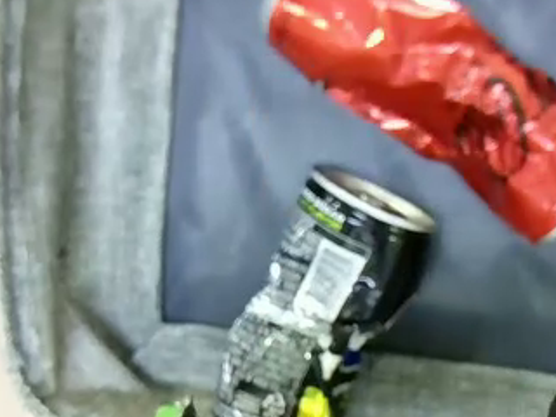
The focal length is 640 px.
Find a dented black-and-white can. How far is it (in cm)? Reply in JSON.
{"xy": [315, 313], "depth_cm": 22.8}
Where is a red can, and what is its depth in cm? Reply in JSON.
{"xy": [447, 79], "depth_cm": 19.4}
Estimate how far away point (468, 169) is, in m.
0.21
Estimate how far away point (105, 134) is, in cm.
26.6
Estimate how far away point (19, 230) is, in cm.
22.9
